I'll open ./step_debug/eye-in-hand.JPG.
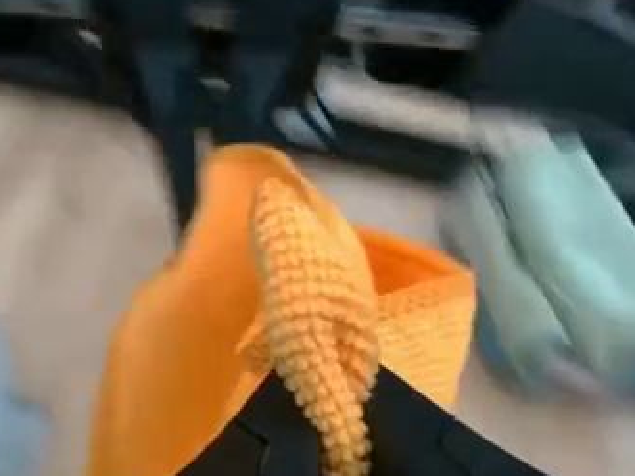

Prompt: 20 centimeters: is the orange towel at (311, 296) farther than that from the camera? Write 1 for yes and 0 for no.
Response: 0

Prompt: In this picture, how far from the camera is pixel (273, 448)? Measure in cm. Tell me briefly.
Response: 6.6 centimeters.

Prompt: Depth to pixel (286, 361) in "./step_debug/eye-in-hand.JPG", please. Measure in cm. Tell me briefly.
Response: 8.3 centimeters, roughly.

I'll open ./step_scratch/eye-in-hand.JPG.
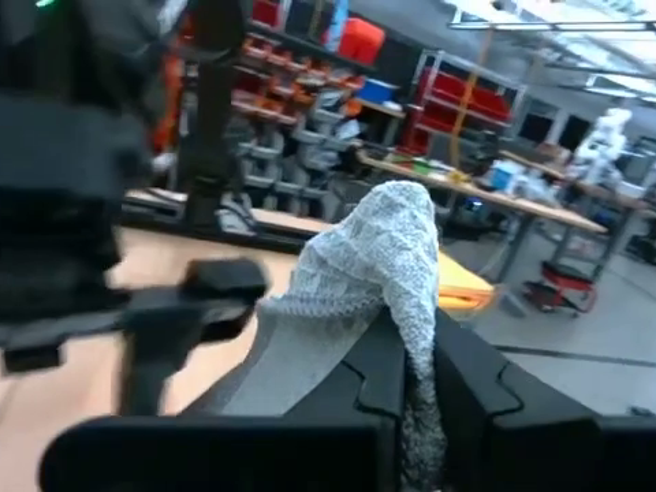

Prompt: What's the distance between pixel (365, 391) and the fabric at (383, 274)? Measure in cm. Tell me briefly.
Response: Straight line: 3.9 centimeters.

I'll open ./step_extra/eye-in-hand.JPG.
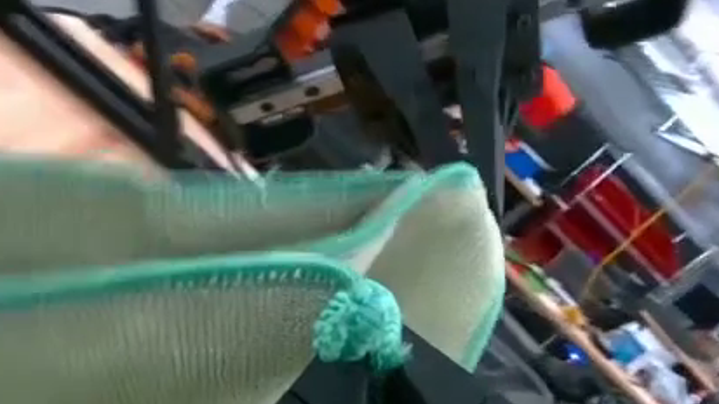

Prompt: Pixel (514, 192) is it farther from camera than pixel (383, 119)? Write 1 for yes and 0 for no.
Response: 1

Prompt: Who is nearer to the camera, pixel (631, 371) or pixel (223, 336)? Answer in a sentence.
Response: The closer one is pixel (223, 336).

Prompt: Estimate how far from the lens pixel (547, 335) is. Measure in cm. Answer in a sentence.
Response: Its depth is about 251.8 centimeters.

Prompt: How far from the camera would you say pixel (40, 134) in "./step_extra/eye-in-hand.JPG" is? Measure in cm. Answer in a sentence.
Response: That's 47.2 centimeters.

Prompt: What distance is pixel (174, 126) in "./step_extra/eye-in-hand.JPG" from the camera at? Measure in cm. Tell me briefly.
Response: Around 59.3 centimeters.

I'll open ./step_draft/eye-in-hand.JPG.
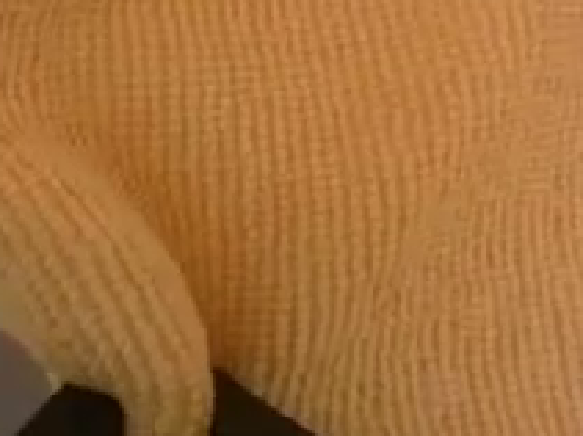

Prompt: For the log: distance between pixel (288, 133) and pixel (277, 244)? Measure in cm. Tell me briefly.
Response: Somewhere around 1.4 centimeters.

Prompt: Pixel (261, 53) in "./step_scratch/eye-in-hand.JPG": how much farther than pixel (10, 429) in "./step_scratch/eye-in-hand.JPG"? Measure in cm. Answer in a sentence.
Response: Pixel (261, 53) in "./step_scratch/eye-in-hand.JPG" is farther by 182.1 centimeters.

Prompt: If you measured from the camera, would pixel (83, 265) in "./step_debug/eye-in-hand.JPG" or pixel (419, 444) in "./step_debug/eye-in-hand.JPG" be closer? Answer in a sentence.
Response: The nearer one is pixel (419, 444) in "./step_debug/eye-in-hand.JPG".

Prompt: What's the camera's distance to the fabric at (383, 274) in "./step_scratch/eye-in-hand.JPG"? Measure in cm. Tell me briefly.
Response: Around 9.9 centimeters.

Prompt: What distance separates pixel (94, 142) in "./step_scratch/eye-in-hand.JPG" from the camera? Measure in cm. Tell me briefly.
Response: About 16.0 centimeters from the camera.

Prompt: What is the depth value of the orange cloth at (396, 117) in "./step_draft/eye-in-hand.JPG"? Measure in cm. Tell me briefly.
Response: Roughly 12.2 centimeters from the viewpoint.

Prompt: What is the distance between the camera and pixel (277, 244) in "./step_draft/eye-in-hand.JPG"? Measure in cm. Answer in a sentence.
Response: The camera is 11.2 centimeters from pixel (277, 244) in "./step_draft/eye-in-hand.JPG".

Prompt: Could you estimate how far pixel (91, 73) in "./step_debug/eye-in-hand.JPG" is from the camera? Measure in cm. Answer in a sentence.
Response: It's about 56.7 centimeters away.

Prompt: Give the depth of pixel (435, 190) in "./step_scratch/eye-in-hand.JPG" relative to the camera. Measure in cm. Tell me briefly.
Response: Maybe 253.1 centimeters.

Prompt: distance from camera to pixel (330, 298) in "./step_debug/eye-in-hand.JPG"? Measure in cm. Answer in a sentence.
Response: It's about 8.6 centimeters away.

